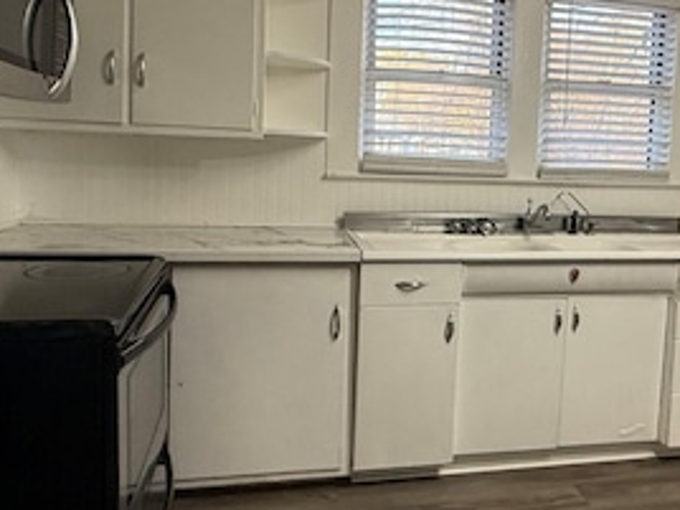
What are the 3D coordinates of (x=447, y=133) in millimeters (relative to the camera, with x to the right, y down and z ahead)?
(508, -565, 3102)

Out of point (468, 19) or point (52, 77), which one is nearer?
point (52, 77)

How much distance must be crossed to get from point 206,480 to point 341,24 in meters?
1.88

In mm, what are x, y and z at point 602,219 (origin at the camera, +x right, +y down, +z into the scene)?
(1284, -176, 3211)

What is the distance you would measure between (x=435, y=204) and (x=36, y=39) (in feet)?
6.01

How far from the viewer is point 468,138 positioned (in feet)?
10.2

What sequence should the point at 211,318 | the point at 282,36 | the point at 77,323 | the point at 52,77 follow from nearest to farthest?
the point at 77,323, the point at 52,77, the point at 211,318, the point at 282,36

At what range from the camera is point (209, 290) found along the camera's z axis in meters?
2.47

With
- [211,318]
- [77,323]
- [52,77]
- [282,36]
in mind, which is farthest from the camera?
[282,36]

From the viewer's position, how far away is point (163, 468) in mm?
2201

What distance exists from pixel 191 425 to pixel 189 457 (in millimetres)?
118

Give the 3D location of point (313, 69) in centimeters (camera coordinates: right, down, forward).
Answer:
(-10, -79, 292)

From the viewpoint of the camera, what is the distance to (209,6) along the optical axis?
2569 mm

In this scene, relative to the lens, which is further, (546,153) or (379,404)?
(546,153)

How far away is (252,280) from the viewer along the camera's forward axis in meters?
2.49

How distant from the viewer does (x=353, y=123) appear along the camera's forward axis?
3.01m

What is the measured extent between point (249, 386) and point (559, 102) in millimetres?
1908

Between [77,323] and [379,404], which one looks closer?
[77,323]

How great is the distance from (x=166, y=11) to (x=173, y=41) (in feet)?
0.36

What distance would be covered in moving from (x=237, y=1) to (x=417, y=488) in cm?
194

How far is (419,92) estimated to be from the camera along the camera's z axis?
120 inches

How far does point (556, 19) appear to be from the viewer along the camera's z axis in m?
3.10

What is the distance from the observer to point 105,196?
297 cm
